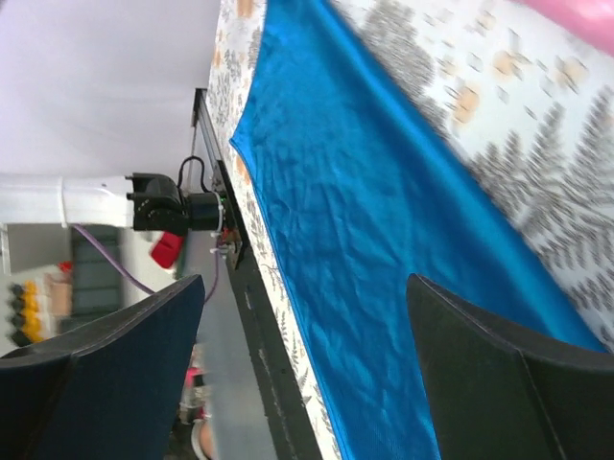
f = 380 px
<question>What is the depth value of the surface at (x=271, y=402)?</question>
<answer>Its depth is about 47.5cm.</answer>
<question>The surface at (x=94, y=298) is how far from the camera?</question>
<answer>Somewhere near 243.0cm.</answer>
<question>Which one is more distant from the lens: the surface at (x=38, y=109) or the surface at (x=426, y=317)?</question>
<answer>The surface at (x=38, y=109) is more distant.</answer>
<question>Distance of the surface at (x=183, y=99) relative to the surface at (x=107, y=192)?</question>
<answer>roughly 34.9cm</answer>
